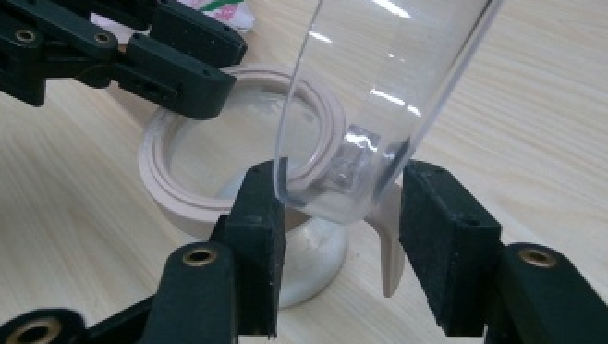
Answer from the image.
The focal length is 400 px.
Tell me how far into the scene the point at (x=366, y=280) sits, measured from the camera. The camera is 208 mm from the point at (x=366, y=280).
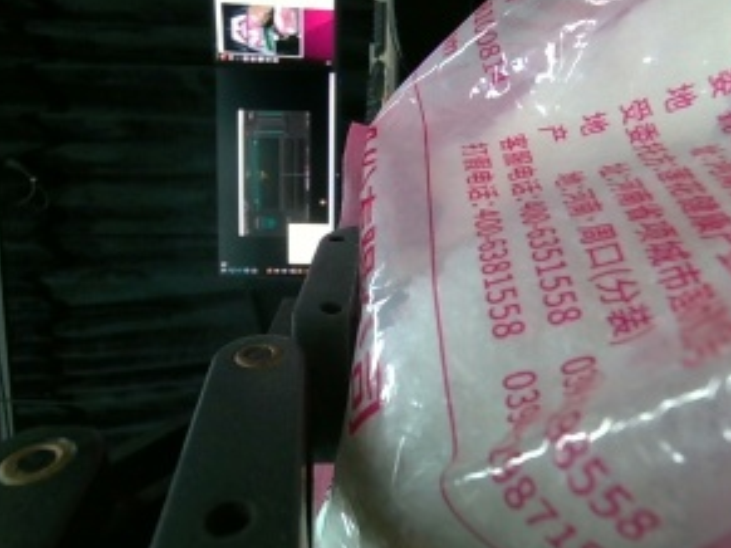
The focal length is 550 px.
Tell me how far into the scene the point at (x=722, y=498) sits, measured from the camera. The camera is 63 mm from the point at (x=722, y=498).
